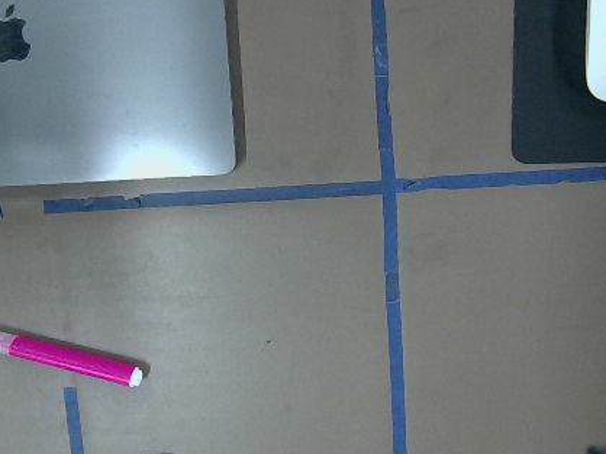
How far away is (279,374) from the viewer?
19.43 inches

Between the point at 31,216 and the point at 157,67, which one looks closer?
the point at 157,67

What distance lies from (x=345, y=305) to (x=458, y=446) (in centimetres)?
13.5

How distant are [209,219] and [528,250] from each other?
226 mm

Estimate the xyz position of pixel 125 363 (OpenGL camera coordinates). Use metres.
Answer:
(-0.130, -0.100, -0.499)

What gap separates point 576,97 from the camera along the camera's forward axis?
0.446 m

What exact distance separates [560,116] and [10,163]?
0.381 metres

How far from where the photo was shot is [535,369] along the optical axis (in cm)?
47.8

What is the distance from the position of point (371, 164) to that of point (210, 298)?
150mm

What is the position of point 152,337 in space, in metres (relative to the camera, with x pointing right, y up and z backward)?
(-0.109, -0.080, -0.496)

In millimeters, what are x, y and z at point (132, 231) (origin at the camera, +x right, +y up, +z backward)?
(-121, -3, -484)

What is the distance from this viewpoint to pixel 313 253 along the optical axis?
1.565ft

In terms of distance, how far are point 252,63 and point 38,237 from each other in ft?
0.651

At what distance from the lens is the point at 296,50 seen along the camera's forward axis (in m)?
0.455

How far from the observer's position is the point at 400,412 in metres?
0.491

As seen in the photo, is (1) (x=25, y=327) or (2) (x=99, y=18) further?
(1) (x=25, y=327)

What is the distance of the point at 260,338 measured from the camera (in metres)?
0.490

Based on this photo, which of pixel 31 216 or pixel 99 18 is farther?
pixel 31 216

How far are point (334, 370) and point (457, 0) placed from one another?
273 millimetres

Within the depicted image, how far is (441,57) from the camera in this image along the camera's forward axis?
44.8 centimetres

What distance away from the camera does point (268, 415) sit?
499 millimetres
